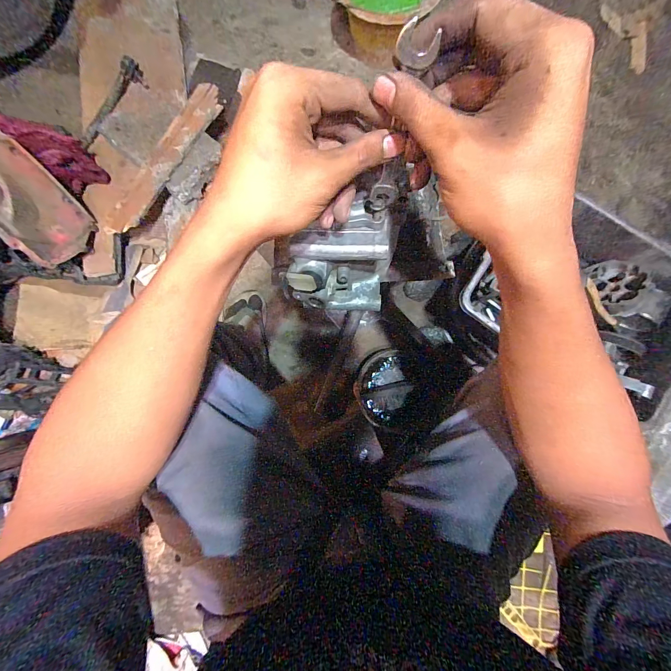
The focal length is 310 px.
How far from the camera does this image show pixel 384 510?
1.580ft

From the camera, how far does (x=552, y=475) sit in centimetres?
27.6

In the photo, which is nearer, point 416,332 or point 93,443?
point 93,443

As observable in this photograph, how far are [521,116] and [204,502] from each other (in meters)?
0.390

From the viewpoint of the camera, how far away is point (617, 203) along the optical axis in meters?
0.861

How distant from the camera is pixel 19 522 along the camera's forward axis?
0.699 ft

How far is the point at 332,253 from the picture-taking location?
0.871 ft

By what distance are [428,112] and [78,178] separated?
924mm

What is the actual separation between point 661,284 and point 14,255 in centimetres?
130.3

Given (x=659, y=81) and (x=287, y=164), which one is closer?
(x=287, y=164)

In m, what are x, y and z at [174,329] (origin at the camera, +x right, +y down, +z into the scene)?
(-0.108, -0.004, 0.208)

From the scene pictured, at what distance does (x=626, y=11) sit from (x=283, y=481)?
1.499m

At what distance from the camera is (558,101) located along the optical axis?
5.45 inches

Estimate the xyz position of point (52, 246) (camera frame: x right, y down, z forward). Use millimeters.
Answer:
(-674, -212, 740)

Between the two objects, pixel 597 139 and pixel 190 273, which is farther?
pixel 597 139

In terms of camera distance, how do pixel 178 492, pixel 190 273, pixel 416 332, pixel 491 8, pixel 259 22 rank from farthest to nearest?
pixel 259 22 > pixel 416 332 > pixel 178 492 > pixel 190 273 > pixel 491 8

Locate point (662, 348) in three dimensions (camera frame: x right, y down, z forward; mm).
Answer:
(602, 24, 570)

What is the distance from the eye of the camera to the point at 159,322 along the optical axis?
0.204 m

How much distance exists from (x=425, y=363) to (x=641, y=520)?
527 millimetres

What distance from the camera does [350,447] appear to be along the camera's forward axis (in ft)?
1.987

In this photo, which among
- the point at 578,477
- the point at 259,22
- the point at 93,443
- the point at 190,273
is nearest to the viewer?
the point at 190,273

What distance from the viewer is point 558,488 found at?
0.277 metres

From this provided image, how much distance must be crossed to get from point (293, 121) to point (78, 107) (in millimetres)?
1115
